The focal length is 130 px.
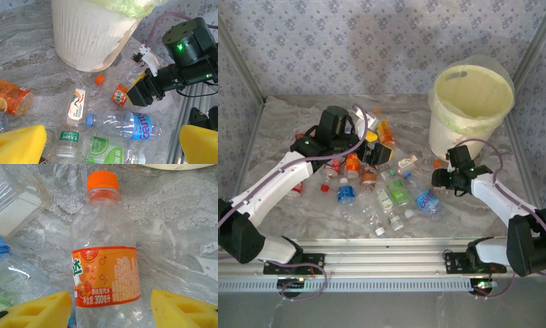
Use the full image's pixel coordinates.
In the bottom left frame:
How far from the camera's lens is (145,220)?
141mm

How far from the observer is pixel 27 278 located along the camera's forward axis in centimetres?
17.0

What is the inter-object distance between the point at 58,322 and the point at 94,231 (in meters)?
0.062

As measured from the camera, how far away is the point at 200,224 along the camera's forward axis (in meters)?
0.131

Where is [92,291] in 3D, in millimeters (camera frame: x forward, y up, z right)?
(90, -31, -12)

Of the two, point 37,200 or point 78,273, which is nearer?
point 78,273

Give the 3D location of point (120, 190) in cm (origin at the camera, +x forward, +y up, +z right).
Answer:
(14.5, 6.1, 1.2)

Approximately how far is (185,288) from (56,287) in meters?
0.145

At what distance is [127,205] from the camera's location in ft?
0.471

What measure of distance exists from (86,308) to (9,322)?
4.4cm

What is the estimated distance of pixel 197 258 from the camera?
0.132 metres

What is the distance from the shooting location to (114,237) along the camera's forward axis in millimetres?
101

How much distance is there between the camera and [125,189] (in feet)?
0.470

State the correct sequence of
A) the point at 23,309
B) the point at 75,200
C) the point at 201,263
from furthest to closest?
the point at 75,200 → the point at 201,263 → the point at 23,309

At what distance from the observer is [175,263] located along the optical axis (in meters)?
0.136

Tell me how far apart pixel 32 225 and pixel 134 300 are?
0.150 m

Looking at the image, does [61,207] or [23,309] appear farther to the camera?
[61,207]
